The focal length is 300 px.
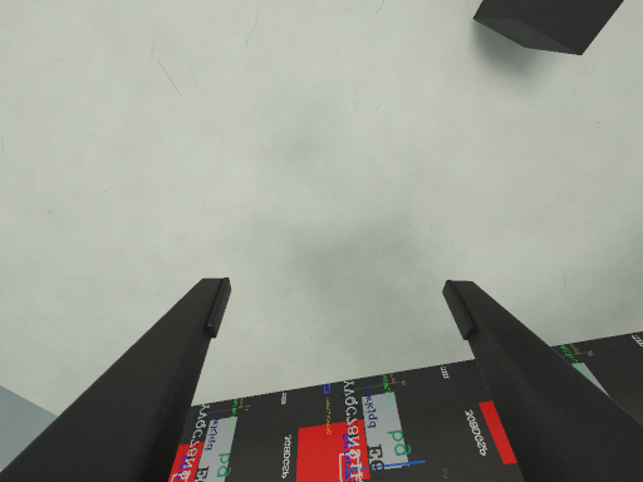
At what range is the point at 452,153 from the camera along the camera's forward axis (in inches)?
9.20

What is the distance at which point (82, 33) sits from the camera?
7.30 inches

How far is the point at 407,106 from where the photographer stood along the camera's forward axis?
212 millimetres

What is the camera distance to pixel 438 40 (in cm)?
19.0

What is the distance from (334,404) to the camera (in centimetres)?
50.7

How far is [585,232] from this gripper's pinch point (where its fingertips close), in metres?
0.30

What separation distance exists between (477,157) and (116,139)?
278mm

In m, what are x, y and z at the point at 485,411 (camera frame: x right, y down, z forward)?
(0.240, 0.249, 0.437)

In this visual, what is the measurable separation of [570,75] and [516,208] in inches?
4.10

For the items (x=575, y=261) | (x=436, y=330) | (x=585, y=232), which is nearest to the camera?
(x=585, y=232)

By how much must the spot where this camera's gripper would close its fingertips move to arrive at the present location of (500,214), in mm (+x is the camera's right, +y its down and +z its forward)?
(154, -39, 163)

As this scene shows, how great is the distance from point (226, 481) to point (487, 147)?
0.57m

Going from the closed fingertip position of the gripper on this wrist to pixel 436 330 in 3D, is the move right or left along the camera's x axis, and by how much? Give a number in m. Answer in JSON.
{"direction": "right", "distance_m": 0.135}

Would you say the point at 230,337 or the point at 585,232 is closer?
the point at 585,232

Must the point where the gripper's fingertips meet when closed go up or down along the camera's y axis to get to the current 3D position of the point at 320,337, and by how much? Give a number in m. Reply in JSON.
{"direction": "down", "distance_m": 0.105}

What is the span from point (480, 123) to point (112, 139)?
0.901ft

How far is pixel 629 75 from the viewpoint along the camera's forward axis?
202 mm

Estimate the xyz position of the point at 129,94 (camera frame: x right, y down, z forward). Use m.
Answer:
(-0.132, -0.101, 0.206)

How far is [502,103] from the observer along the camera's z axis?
21.2 cm

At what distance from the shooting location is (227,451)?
50.0cm

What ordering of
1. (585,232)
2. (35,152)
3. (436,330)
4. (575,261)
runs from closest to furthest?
(35,152) < (585,232) < (575,261) < (436,330)

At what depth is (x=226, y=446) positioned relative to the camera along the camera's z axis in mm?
507

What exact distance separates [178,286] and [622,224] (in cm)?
43.5

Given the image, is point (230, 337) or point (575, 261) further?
point (230, 337)

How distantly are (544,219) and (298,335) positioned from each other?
0.29m

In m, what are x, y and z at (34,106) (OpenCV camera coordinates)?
(-0.202, -0.095, 0.210)

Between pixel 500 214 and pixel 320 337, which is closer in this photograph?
pixel 500 214
